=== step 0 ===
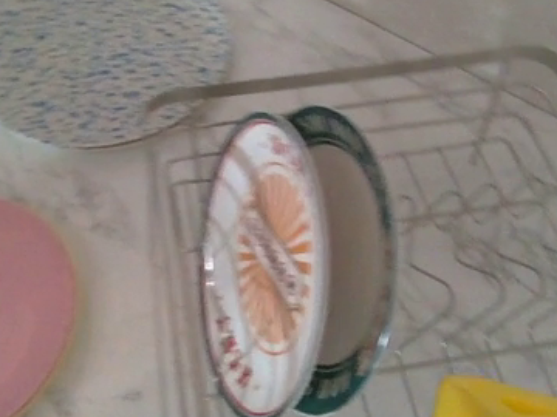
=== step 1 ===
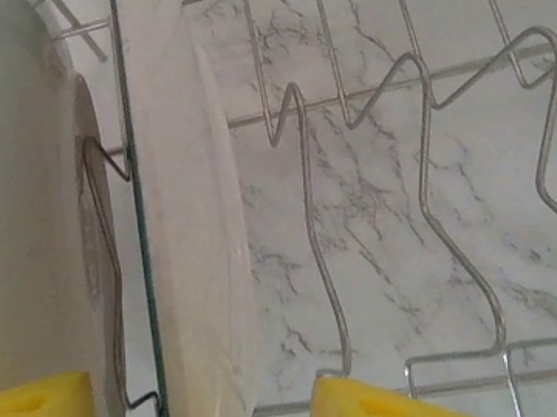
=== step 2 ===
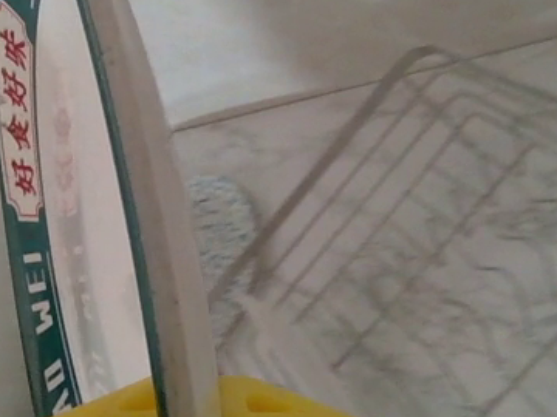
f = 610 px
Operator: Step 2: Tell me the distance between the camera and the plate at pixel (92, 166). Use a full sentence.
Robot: The depth of the plate at pixel (92, 166) is 16.5 centimetres.
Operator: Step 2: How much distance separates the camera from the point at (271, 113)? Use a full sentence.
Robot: Relative to the camera, the point at (271, 113) sits at a depth of 74.6 centimetres.
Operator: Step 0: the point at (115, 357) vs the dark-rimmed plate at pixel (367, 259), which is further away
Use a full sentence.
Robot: Of the point at (115, 357) and the dark-rimmed plate at pixel (367, 259), the one with the larger depth is the point at (115, 357).
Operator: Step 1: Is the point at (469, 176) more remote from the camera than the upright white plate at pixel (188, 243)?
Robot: Yep.
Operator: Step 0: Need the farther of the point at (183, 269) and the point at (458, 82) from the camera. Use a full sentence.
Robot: Looking at the point at (183, 269) and the point at (458, 82), the one further back is the point at (458, 82).
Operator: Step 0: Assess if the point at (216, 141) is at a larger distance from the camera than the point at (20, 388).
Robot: Yep.
